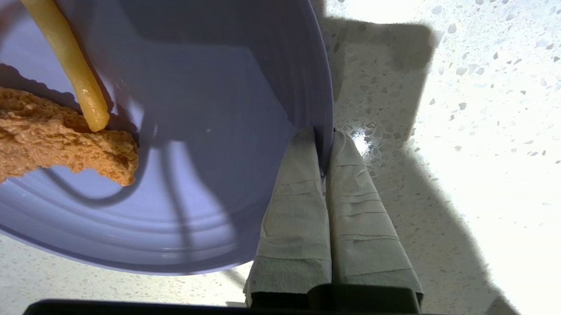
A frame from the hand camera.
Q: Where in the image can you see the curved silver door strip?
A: This photo doesn't show any curved silver door strip.
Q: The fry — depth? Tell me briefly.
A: Close to 5.0in.
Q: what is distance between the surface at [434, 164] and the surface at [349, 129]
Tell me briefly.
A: Roughly 1.9in in a straight line.
